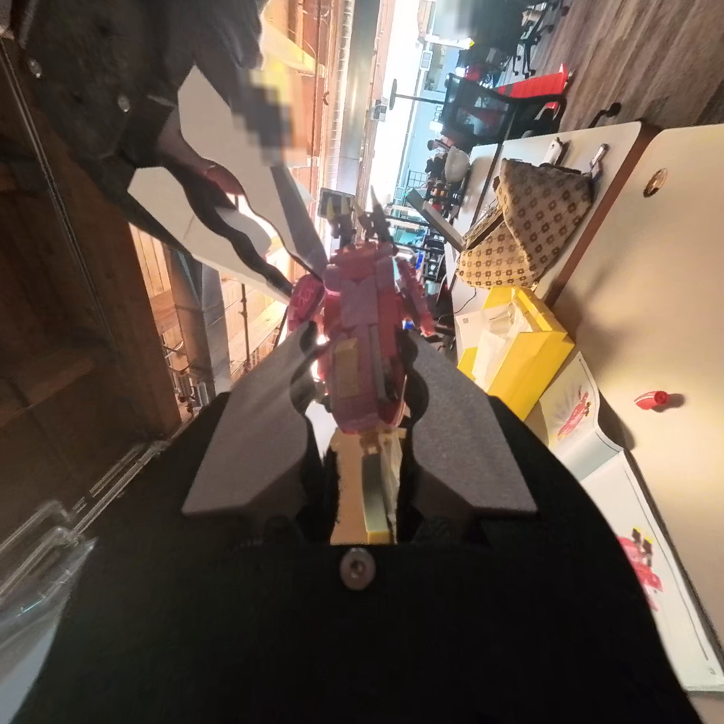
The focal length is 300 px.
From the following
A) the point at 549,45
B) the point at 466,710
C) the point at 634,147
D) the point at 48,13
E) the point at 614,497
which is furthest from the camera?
the point at 549,45

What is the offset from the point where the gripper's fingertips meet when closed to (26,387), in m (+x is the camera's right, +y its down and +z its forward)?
(-2.187, 0.181, 1.826)

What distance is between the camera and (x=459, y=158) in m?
2.237

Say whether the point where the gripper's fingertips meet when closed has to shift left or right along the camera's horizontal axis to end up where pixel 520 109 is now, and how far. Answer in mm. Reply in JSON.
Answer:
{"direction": "right", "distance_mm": 882}

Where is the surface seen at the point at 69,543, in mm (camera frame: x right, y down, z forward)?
(-2073, 1283, 2151)

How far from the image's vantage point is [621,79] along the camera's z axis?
1819 mm

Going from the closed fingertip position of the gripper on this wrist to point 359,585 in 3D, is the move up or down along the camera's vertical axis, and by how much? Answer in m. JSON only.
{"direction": "down", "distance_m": 0.052}

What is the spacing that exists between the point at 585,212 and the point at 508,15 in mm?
4803

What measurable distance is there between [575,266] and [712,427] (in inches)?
15.84

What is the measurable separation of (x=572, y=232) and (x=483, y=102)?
186.1 cm

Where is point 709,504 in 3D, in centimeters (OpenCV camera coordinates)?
(29.7, 12.2, 26.0)

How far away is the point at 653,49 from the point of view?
160.2 centimetres

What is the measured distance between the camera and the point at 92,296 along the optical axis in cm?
218.2

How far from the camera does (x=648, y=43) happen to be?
1661 millimetres

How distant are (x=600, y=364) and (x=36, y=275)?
317.9 cm

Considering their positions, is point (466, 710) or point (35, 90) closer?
point (466, 710)

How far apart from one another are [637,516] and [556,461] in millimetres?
369

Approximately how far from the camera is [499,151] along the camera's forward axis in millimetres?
1478

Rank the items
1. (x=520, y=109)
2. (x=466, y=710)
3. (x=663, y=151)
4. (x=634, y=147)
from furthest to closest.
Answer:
(x=520, y=109) > (x=634, y=147) > (x=663, y=151) > (x=466, y=710)

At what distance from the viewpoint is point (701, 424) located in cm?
28.2

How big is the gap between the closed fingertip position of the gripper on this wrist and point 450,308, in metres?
2.291

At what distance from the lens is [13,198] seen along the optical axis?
1876mm

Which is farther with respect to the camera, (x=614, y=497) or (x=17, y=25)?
(x=614, y=497)

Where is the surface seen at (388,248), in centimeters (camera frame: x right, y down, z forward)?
(1.2, -5.3, 14.1)

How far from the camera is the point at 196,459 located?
0.238 feet

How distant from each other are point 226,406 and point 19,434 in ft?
10.011

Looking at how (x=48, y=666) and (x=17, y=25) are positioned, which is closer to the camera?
(x=48, y=666)
